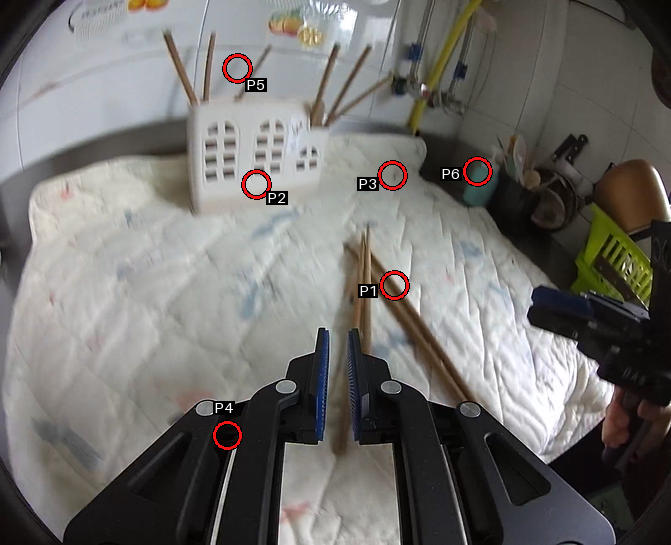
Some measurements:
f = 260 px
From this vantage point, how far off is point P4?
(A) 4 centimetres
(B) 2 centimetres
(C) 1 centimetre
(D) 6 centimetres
(D)
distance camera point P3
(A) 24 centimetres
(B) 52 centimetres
(B)
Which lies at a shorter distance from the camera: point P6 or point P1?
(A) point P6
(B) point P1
(B)
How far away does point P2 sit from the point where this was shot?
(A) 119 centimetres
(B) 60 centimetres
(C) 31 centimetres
(C)
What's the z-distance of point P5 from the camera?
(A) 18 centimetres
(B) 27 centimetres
(B)
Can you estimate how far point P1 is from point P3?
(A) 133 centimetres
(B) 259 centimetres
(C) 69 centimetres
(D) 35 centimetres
(D)
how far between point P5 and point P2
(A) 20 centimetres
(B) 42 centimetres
(A)
